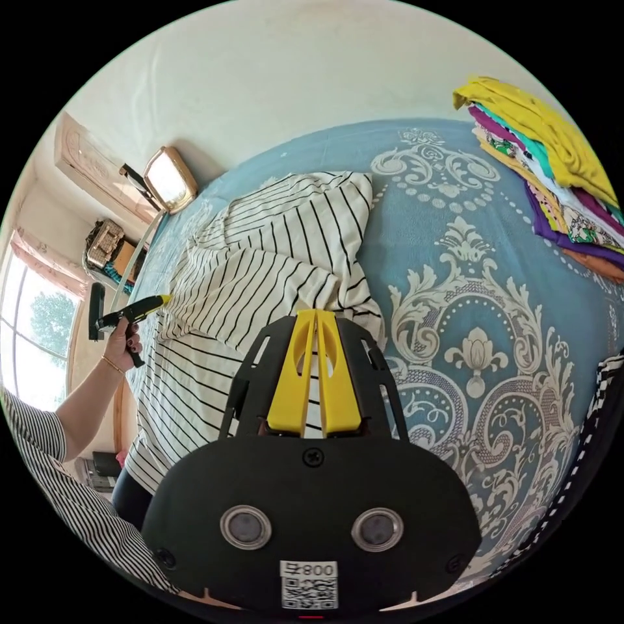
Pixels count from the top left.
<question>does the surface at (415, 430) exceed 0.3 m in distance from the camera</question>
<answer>no</answer>
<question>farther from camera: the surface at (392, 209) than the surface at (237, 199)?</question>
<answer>no</answer>
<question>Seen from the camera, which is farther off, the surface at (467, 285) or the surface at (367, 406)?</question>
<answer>The surface at (467, 285) lies farther out.</answer>
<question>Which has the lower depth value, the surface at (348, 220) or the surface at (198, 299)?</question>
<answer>The surface at (348, 220).</answer>
